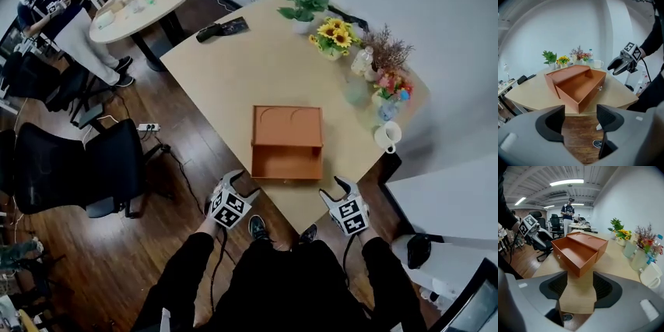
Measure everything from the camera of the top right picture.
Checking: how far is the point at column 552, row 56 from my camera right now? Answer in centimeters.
Looks like 57.6 cm.
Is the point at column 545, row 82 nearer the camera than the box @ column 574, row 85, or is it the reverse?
Should be the box @ column 574, row 85.
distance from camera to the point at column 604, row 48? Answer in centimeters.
88.0 cm, roughly.
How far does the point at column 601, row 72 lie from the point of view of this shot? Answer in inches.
About 11.0 in.
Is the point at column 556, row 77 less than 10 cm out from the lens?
nope
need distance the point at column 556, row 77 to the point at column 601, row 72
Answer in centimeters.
The distance is about 24.9 cm.
